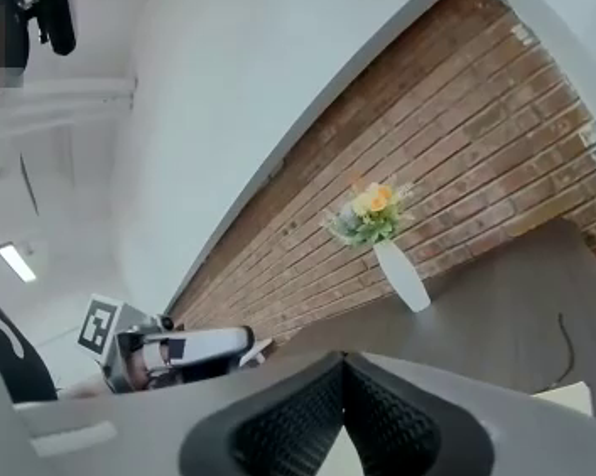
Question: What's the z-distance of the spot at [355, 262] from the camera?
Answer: Around 954 mm.

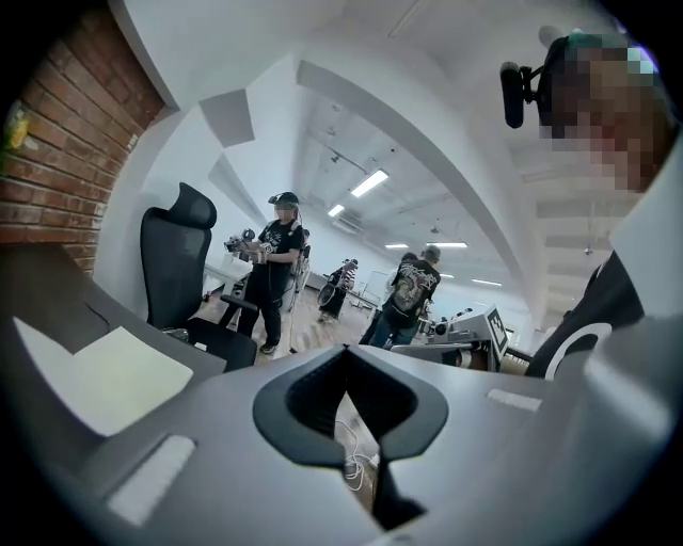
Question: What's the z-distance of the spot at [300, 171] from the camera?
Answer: Around 3476 mm.

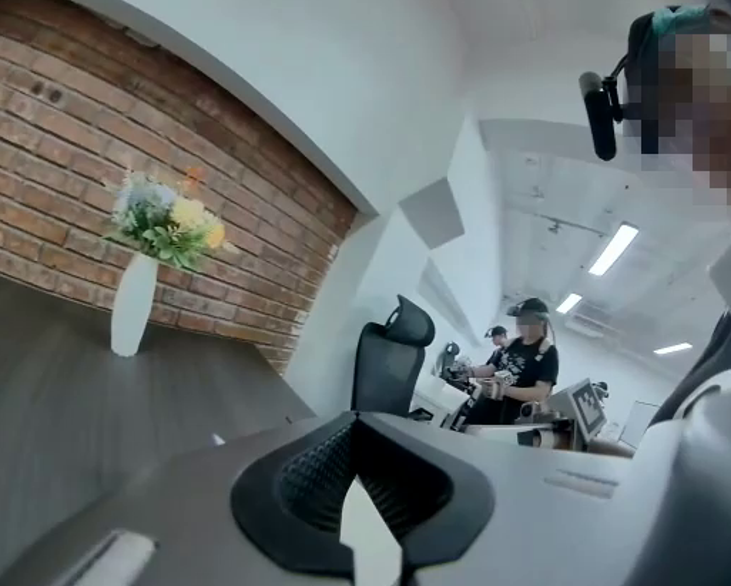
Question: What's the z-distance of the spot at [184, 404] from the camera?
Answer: Around 277 mm.

